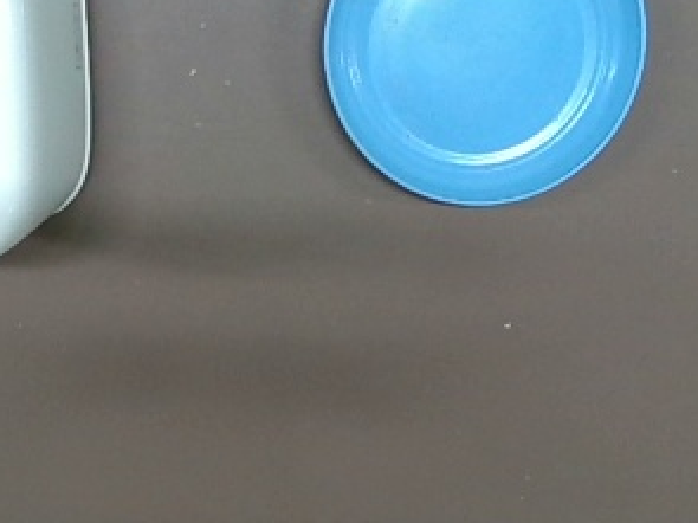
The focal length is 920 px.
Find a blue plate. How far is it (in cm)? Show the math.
Location: (483, 34)
Edge pixels: (325, 41), (644, 41)
Size in pixels = 644 - 325 = 319 px
Physical size ≈ 19.6 cm
Distance = focal length · physical size / size in pixels = 920 · 19.6 / 319 = 56.5 cm
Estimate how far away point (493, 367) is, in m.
0.625
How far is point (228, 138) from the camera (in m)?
0.591
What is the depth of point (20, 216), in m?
0.448
